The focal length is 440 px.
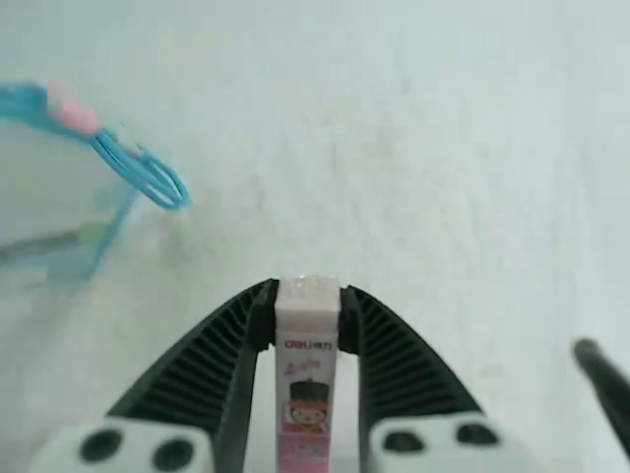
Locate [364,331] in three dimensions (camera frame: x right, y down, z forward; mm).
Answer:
(10, 24, 112)

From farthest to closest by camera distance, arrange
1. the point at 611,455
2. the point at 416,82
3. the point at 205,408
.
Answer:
the point at 416,82, the point at 611,455, the point at 205,408

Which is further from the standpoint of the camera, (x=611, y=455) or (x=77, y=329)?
(x=77, y=329)

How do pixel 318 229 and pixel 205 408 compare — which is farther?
pixel 318 229

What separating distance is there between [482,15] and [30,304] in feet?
1.49

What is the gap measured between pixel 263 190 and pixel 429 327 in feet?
0.56

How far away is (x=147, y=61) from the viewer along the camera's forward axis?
42.9cm

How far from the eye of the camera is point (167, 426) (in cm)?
7.7

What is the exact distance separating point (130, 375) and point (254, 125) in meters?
0.23

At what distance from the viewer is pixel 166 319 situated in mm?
356

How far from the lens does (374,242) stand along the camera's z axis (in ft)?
1.09

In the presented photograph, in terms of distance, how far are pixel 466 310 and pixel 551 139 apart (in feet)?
0.46

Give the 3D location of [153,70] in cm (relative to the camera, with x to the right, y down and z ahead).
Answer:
(-16.3, -15.8, 42.3)

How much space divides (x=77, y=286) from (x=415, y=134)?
0.31 metres

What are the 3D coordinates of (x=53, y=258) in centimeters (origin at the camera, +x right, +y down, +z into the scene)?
(-24.0, 1.9, 39.4)

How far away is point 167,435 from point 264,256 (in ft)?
0.91

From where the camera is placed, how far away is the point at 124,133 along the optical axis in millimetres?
409

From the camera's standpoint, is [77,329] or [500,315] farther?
[77,329]

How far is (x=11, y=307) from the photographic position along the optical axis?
15.19 inches

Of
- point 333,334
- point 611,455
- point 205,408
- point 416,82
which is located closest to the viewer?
point 205,408

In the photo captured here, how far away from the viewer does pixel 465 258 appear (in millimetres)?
315

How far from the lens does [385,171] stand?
34.4cm

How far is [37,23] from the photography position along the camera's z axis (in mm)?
483
